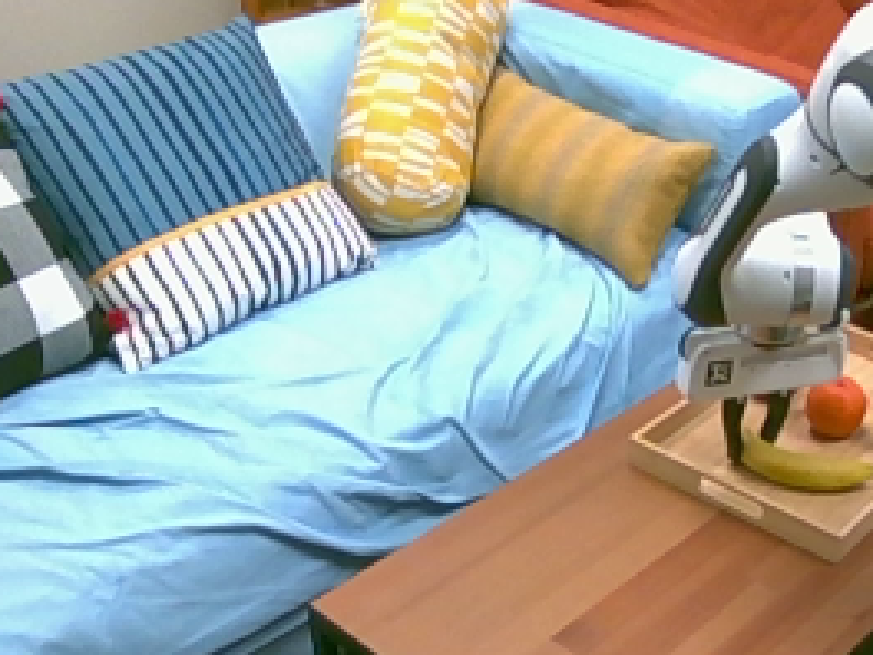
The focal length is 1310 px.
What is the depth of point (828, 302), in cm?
130.3
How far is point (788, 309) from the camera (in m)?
1.30
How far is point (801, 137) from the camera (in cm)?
113.5
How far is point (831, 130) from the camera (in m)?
1.10
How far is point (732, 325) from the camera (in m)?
1.30
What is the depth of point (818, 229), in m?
1.32
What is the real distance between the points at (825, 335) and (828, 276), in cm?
17.7
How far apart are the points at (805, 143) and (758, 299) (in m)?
0.20
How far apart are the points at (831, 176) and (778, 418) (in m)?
0.45
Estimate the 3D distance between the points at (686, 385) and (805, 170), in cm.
37.1
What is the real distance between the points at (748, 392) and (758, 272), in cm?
22.6
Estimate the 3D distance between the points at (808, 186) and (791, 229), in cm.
19.0
